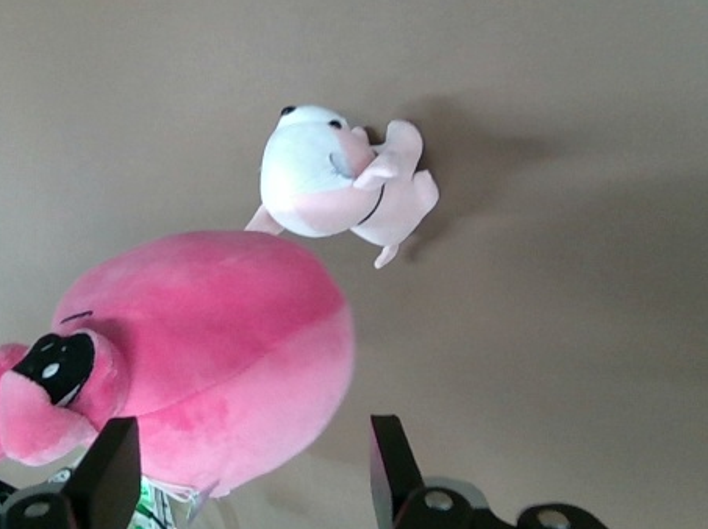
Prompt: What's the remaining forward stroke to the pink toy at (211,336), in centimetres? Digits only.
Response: 5.4

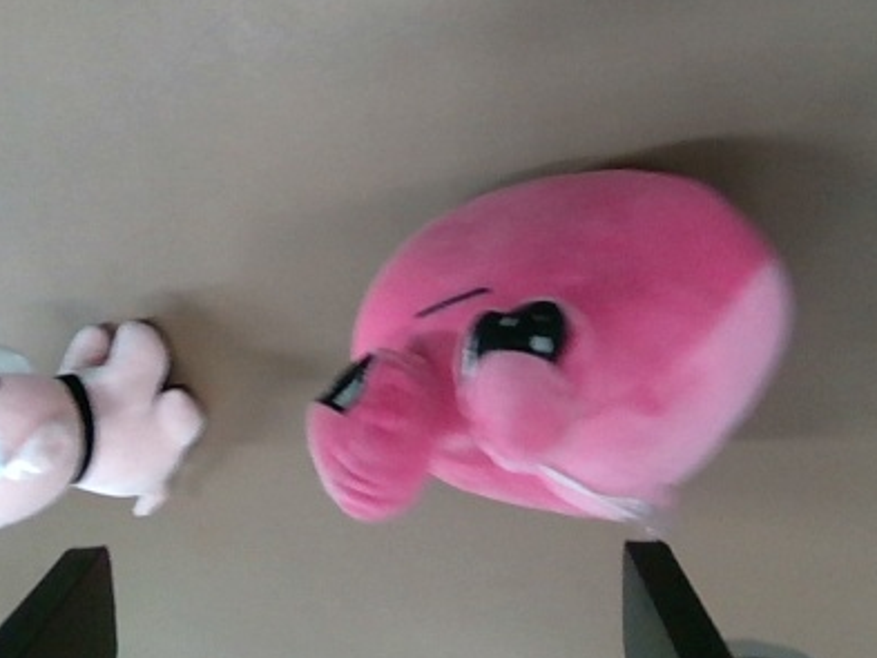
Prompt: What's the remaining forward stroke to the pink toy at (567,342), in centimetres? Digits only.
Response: 10.3

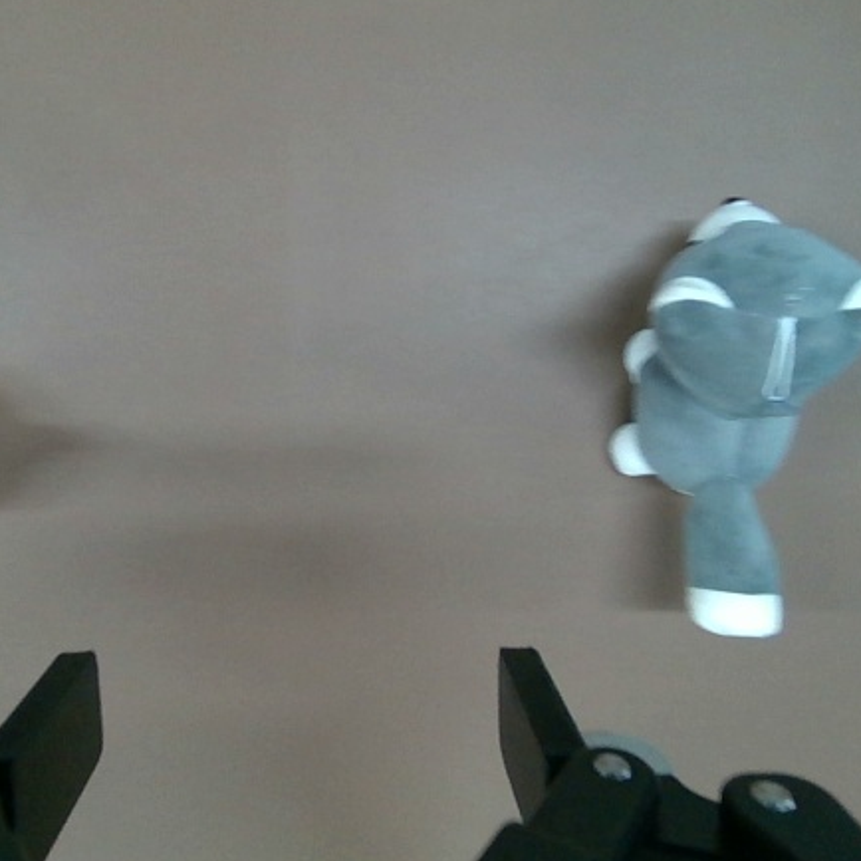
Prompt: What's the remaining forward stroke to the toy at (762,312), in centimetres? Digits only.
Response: 26.7

